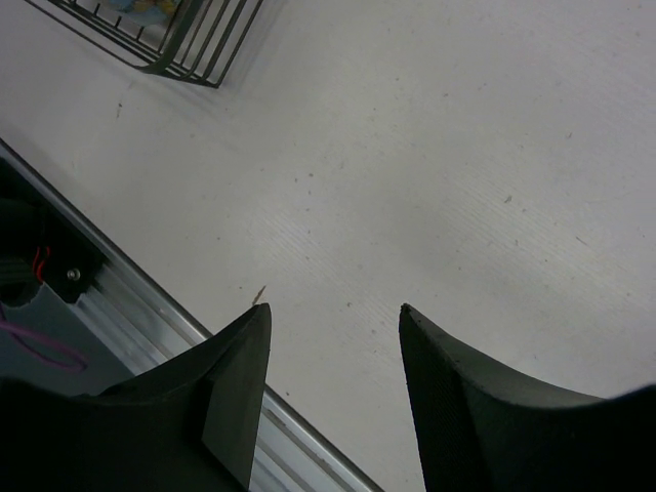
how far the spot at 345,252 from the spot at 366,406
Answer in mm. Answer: about 140 millimetres
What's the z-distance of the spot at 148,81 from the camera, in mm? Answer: about 416 millimetres
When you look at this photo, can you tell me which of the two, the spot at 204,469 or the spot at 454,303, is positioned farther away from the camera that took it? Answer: the spot at 454,303
